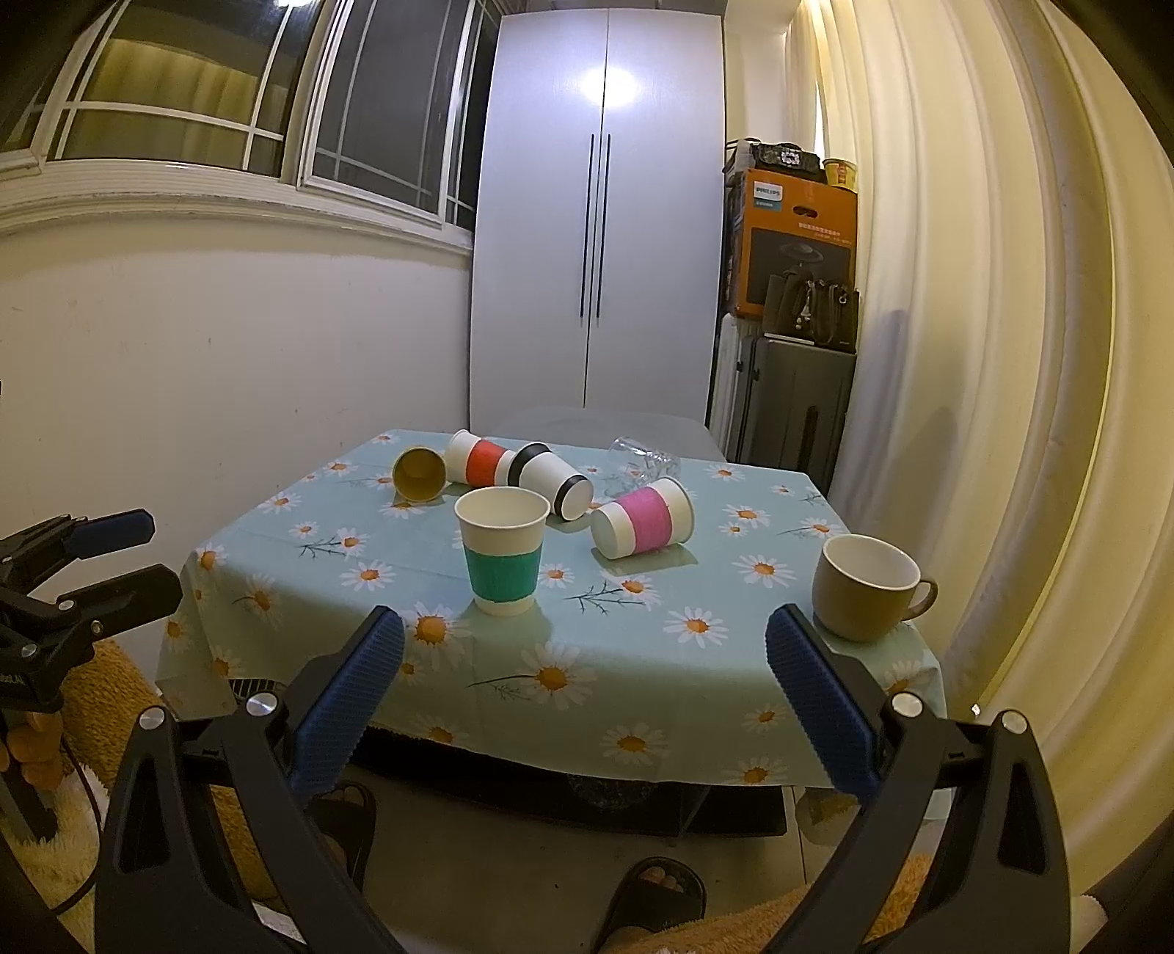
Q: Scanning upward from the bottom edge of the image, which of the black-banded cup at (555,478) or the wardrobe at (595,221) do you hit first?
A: the black-banded cup
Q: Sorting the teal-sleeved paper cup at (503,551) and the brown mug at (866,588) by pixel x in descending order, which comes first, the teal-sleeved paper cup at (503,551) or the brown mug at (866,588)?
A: the brown mug
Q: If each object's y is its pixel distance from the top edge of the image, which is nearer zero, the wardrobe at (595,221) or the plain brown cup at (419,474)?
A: the wardrobe
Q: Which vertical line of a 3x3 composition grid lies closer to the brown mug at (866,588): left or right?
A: right
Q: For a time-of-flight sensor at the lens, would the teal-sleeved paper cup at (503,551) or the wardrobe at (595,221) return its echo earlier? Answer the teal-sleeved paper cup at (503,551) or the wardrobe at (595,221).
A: the teal-sleeved paper cup
